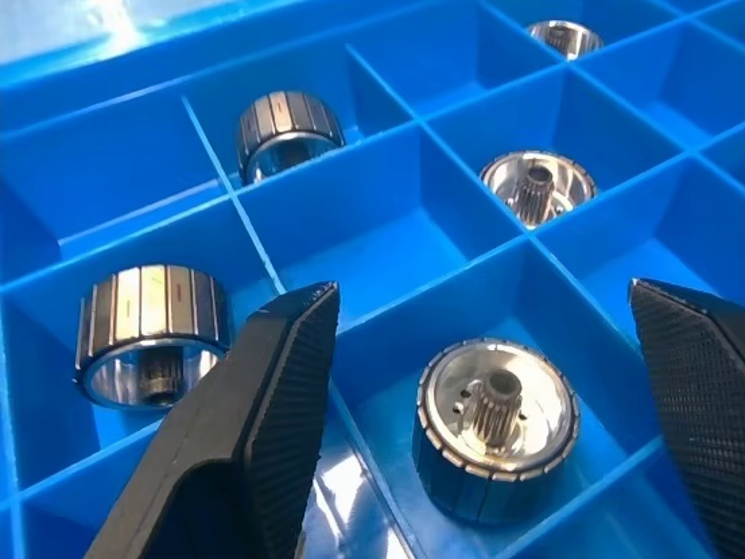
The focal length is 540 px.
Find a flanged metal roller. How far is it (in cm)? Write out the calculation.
Location: (499, 418)
Opposite edges: (487, 523), (505, 339)
Span in pixels = √((505 − 487)² + (523 − 339)²) = 185 px
Actual span ≈ 3.8 cm
Distance = focal length × actual span ÷ span in pixels = 540 × 3.8 ÷ 185 = 11.1 cm
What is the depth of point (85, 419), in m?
0.125
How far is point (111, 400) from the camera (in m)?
0.119
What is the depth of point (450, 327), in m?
0.135
